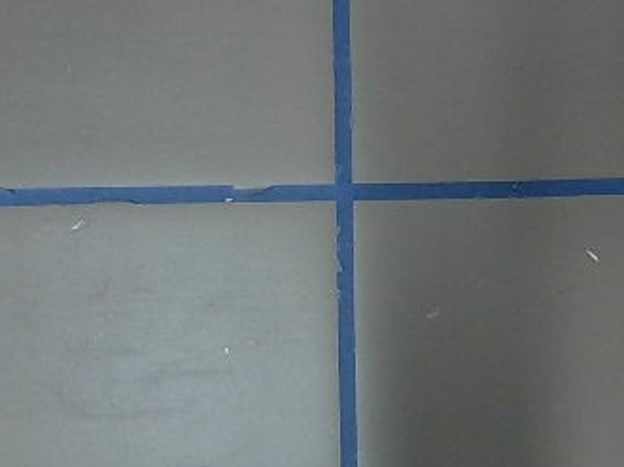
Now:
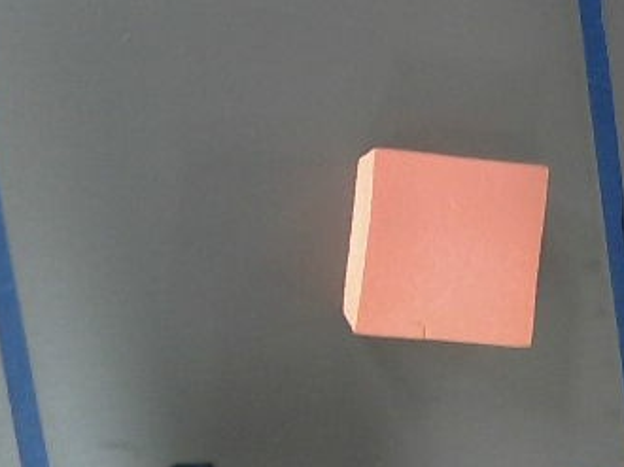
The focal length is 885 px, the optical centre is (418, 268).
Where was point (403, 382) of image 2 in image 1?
[589, 89]
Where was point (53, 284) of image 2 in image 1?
out of view
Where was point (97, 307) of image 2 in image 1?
[397, 2]
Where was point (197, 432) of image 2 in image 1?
[448, 99]
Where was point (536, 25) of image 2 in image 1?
out of view
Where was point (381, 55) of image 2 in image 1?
out of view
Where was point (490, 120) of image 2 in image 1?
out of view
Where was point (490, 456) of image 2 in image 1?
out of view
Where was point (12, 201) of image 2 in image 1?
out of view
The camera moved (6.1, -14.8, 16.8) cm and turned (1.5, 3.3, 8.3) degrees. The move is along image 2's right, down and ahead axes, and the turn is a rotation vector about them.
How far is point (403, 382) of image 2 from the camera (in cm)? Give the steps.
In image 1: (589, 89)
Lens distortion: small
With the camera's turn undone = (589, 89) rotated by (-1.5, -3.3, -8.3) degrees = (511, 96)
Disparity in y = 96 − 382 = -286 px
Pixels from centre = 96 − 268 = -172 px
Depth = (focal length × move down − pixels from centre × move ahead) / disparity = (885 × (-14.8) − (-172) × 16.8) / (-286) = (-13098 − (-2889.6)) / (-286) = -10208.4 / (-286) = 35.7 cm
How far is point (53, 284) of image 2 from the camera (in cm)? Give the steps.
In image 1: out of view, so can't triangulate
Estimated depth ≈ 33.5 cm
